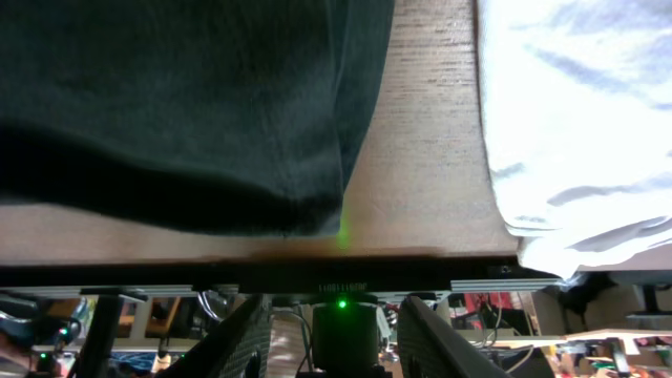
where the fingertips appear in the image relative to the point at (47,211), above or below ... below
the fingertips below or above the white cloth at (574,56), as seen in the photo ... below
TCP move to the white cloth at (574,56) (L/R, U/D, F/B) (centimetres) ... right 6.5, up 6.6, forward 2.6
